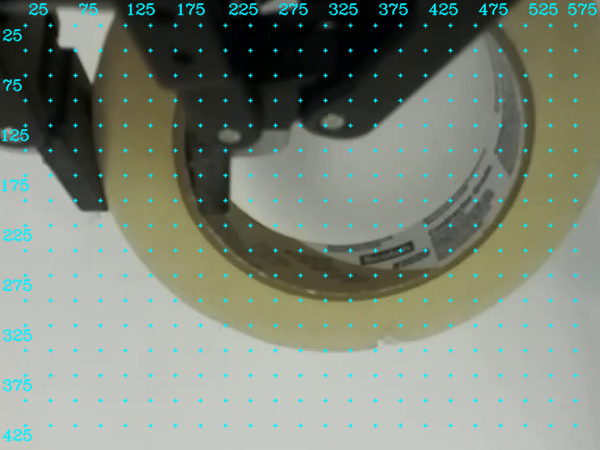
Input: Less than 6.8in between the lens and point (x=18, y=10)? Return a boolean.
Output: true
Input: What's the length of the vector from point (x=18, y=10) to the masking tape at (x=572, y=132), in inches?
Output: 4.4
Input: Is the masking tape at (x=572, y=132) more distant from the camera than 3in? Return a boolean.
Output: true
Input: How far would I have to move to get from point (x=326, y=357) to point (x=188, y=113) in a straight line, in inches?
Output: 5.7
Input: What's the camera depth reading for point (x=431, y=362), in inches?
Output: 9.6
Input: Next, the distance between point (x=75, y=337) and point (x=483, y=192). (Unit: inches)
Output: 6.4
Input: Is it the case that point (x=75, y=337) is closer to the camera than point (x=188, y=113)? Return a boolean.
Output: false
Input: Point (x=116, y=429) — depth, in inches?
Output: 9.8
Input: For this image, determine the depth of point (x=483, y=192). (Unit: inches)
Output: 6.9
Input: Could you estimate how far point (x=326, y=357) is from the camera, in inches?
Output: 9.7
